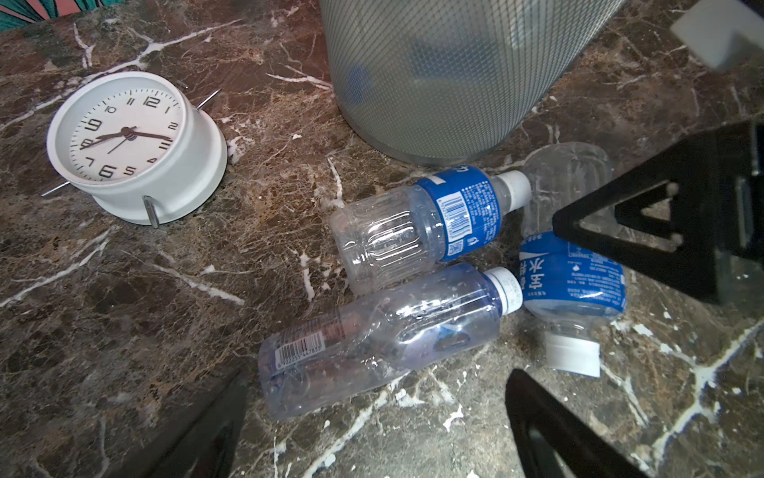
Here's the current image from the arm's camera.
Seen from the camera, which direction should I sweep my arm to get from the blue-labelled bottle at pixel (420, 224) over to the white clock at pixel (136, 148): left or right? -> Left
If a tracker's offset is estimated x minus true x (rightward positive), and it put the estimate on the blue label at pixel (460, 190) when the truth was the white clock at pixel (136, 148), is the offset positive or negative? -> Positive
